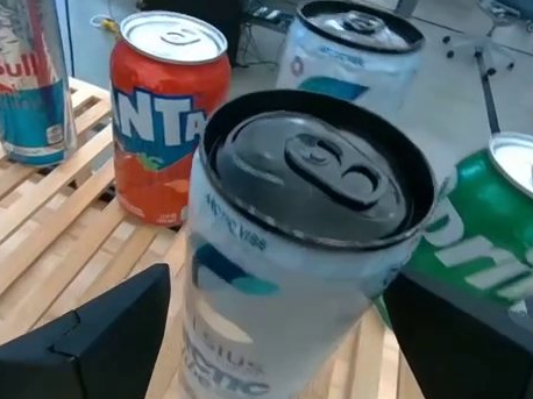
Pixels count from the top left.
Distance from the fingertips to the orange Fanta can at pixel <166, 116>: 12.0 cm.
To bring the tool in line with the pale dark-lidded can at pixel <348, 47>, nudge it right.
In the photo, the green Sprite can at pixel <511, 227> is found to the right of the gripper.
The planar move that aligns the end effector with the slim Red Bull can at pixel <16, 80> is 15.0 cm to the left and 5.1 cm up.
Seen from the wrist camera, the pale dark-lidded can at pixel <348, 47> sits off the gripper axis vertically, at 6.4 cm up.
